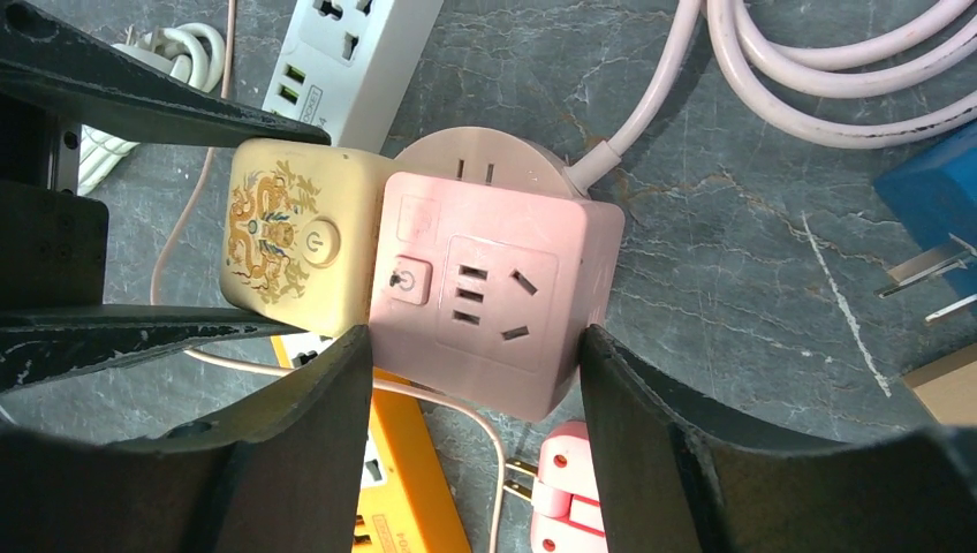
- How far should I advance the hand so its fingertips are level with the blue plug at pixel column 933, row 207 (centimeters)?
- approx. 1.6cm
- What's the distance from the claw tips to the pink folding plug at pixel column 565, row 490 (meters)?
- approx. 0.098m
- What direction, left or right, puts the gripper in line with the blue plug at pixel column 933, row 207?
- right
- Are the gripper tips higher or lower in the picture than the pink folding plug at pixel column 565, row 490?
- higher
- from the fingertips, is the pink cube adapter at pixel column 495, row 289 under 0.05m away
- yes
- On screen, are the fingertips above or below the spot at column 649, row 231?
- below
